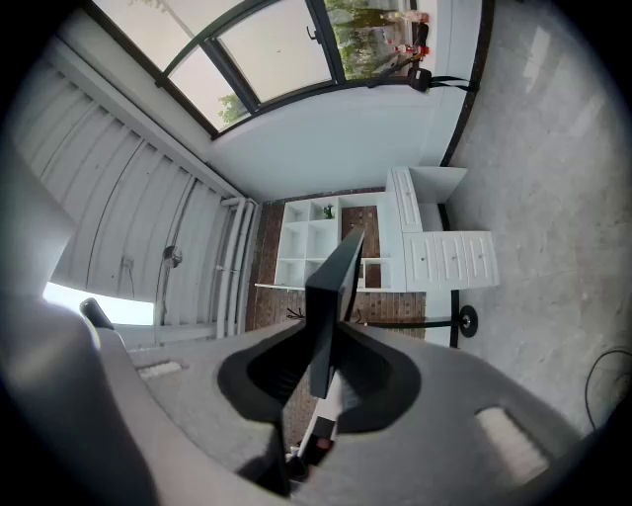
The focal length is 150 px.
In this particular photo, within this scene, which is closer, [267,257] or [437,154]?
[437,154]

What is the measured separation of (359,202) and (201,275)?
2.30 m

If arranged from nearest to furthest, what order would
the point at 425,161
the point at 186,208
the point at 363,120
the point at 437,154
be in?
1. the point at 363,120
2. the point at 437,154
3. the point at 425,161
4. the point at 186,208

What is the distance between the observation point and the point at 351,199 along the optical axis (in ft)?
5.54

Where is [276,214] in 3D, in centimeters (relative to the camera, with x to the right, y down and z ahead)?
(-65.4, -57.1, 228.3)

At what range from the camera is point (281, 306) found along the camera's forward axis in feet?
6.00

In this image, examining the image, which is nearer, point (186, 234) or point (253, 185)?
point (186, 234)

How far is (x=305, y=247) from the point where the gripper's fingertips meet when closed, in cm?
150.6

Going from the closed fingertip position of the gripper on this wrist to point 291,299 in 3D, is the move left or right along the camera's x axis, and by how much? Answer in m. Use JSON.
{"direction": "left", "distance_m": 0.327}

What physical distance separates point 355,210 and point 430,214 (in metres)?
0.95

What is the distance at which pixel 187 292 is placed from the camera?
1498mm

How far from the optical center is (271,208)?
2366 mm

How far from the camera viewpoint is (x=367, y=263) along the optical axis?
1557 mm

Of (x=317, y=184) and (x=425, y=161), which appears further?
(x=317, y=184)

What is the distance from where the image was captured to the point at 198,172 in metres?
1.50

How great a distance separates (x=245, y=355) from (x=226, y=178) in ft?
8.11

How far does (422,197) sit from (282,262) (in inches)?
71.21

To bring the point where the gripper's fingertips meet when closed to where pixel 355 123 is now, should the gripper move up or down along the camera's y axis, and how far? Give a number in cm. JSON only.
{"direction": "up", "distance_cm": 118.9}

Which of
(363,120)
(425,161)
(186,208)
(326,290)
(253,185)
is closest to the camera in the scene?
(326,290)

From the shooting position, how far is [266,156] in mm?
1506

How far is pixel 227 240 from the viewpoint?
6.954 ft

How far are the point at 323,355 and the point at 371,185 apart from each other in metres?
2.17

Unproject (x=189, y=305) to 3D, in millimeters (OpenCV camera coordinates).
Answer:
(-1651, 701, 1499)

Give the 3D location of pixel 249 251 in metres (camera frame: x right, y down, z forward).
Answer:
(-1.019, 0.007, 2.093)

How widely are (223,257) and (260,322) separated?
112.0 cm

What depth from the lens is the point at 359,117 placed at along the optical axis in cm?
100.9

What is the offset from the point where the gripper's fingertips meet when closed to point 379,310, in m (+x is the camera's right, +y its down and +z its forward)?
(0.677, 0.601, 1.400)
